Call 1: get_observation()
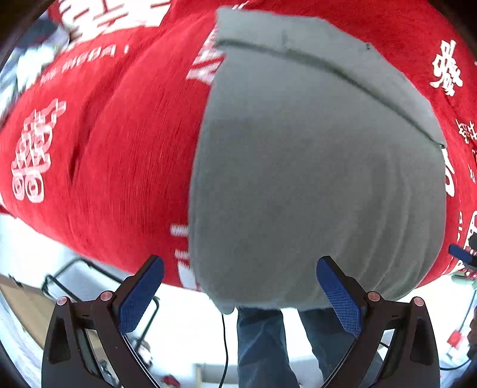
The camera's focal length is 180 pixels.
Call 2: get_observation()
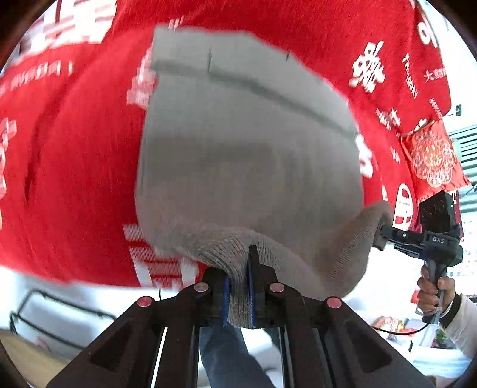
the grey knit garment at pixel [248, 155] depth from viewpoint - 23.0 cm
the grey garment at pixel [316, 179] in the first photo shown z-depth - 14.8 cm
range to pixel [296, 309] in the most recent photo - 6.4 cm
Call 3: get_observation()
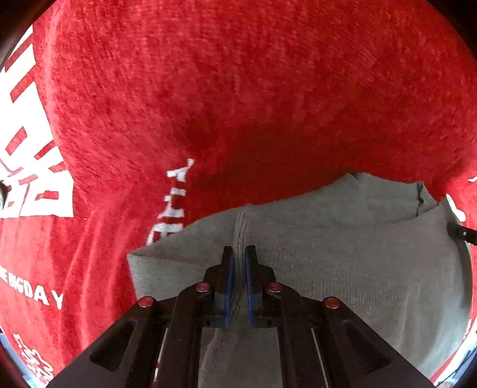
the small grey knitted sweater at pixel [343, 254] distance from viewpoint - 11.8 cm
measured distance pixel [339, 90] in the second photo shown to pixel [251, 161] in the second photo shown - 50.3 cm
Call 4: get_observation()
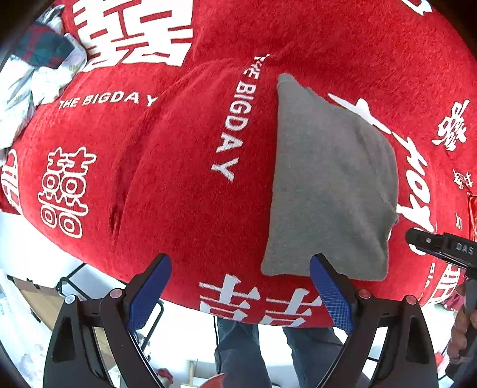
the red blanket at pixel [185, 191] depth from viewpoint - 25.2 cm
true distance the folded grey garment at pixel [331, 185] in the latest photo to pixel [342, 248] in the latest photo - 8.3 cm
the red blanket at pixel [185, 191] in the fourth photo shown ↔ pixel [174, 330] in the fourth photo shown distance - 92.8 cm
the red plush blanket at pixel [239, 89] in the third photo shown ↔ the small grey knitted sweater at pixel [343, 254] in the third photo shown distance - 12.8 cm
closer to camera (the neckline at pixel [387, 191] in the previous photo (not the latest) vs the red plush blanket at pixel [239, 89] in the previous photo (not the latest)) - The red plush blanket
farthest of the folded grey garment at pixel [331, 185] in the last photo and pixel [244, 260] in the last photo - Pixel [244, 260] in the last photo
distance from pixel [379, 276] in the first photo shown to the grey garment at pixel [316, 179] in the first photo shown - 13.9 cm
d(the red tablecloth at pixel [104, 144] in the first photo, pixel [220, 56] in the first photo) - 17.2 cm
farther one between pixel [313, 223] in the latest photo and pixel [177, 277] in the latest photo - Pixel [177, 277] in the latest photo
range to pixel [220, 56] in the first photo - 16.6 cm
